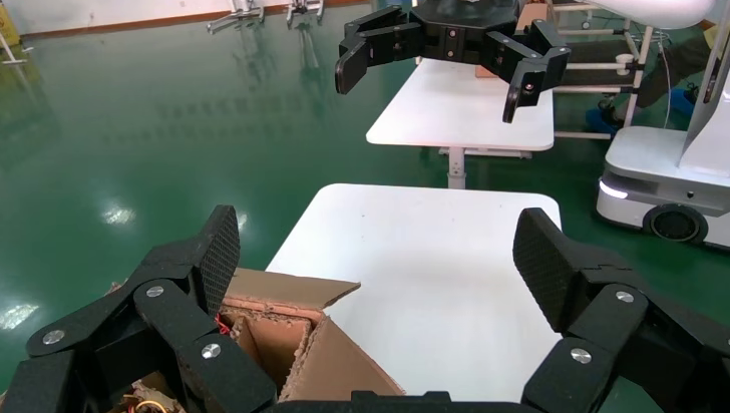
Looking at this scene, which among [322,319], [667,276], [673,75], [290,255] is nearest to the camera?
[322,319]

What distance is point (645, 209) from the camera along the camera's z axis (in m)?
1.738

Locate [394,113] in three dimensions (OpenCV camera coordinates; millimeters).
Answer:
(106, -336, 1578)

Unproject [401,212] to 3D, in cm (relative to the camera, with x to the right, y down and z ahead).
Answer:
(8.6, 1.3, 104.1)

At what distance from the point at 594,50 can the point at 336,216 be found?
6.464ft

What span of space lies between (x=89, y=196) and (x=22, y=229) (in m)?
0.405

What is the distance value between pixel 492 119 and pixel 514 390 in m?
1.009

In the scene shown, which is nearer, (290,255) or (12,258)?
(290,255)

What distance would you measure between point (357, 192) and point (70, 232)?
215.4 cm

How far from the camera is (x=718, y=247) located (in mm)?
1688

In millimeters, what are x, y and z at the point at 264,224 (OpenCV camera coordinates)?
(-539, 94, 2321)

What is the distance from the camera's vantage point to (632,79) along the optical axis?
2.046 m

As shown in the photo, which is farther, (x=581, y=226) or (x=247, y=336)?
(x=581, y=226)

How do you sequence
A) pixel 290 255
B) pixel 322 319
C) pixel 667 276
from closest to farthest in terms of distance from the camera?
pixel 322 319 < pixel 290 255 < pixel 667 276

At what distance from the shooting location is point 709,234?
1.672 m

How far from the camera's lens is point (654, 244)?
1.804 m

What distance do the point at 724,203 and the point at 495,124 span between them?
0.917 meters

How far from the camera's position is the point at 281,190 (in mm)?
2583

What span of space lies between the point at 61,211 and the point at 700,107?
3.308m

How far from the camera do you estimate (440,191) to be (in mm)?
1093

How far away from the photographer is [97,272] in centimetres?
213.1

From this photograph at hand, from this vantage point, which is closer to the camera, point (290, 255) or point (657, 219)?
point (290, 255)

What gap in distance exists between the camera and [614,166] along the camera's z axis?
1728 millimetres
